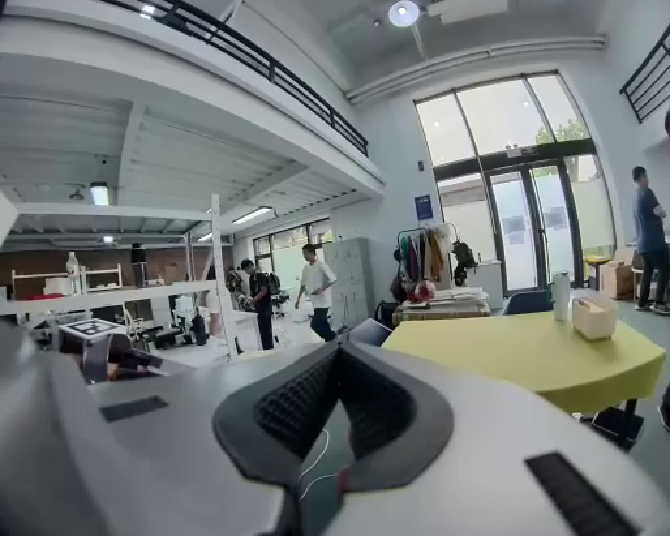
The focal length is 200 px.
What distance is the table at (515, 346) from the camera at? About 62.4cm.
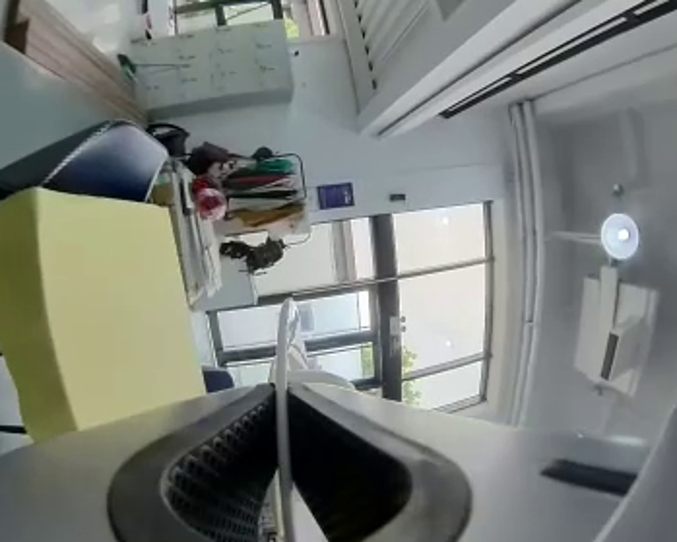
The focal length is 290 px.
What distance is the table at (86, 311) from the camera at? About 38.7cm.
